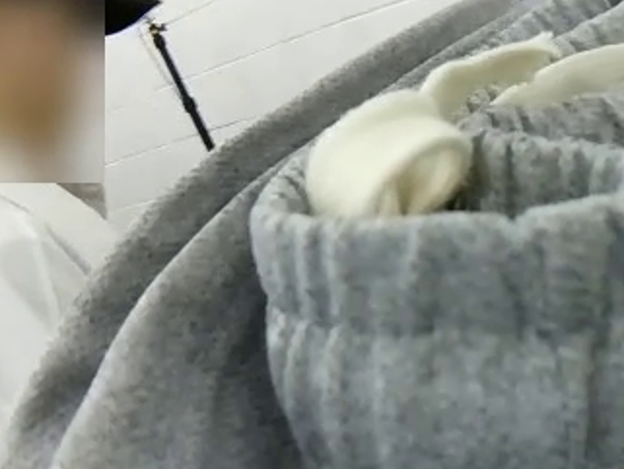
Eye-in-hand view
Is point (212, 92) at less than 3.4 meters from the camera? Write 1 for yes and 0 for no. 1
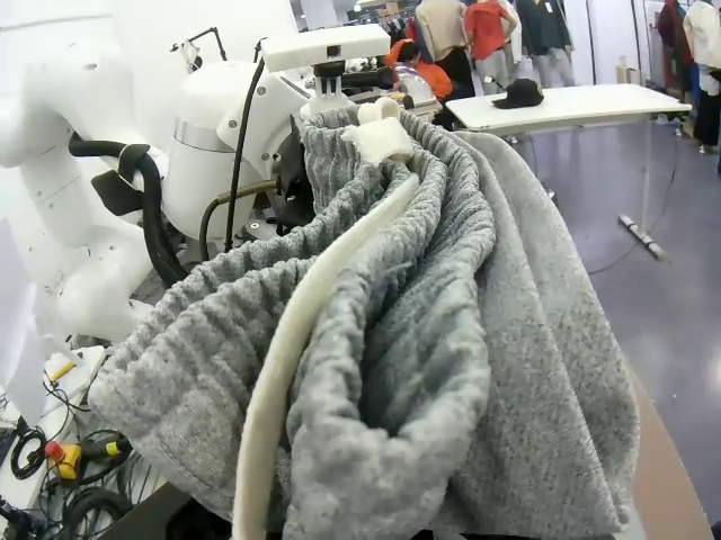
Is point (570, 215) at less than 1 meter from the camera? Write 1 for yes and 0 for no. 0
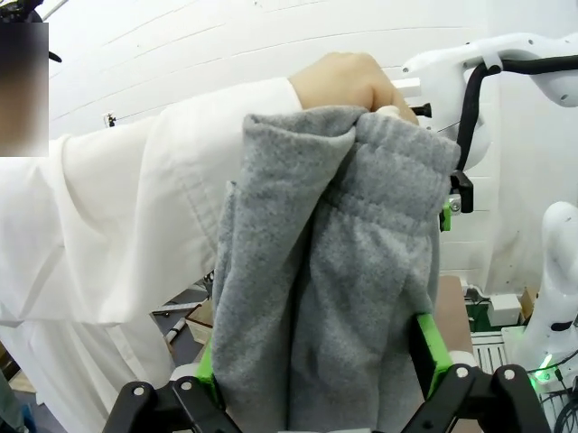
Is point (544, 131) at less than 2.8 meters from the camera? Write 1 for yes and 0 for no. 1
